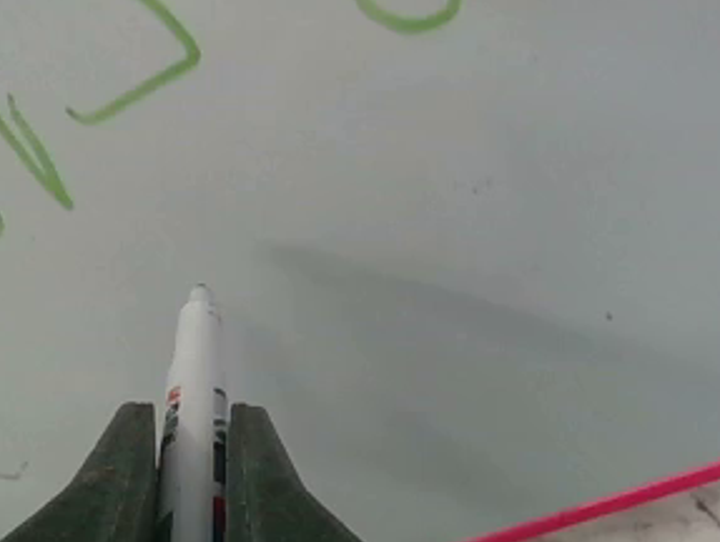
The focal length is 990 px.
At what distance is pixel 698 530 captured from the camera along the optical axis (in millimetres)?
276

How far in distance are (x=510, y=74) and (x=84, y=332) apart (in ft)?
0.388

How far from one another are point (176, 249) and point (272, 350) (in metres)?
0.035

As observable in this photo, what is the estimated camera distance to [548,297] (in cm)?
23.0

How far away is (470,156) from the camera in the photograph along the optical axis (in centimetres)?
21.1

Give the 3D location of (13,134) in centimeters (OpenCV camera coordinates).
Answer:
(-7.6, -3.0, 21.1)

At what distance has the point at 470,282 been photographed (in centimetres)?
22.8

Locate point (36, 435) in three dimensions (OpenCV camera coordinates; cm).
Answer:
(-8.8, 4.5, 25.8)

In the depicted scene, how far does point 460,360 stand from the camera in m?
0.240

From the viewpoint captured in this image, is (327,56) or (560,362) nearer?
(327,56)

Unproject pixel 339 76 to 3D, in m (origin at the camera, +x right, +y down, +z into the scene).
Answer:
(-0.004, -0.039, 0.202)

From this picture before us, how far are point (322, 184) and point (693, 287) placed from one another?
85 millimetres

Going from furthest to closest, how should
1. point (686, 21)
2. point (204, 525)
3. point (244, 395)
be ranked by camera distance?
point (244, 395) > point (686, 21) > point (204, 525)

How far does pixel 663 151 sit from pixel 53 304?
0.142 metres

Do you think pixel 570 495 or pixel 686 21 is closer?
pixel 686 21

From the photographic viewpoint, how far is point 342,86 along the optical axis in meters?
0.203

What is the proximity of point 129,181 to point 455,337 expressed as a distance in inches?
3.31

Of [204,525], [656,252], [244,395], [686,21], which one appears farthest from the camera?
[244,395]

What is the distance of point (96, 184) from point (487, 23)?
3.56 inches

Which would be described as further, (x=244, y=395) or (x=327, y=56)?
(x=244, y=395)

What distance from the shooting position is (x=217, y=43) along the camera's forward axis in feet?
0.652

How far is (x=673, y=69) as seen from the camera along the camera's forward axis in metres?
0.200

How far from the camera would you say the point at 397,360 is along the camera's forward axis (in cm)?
24.1
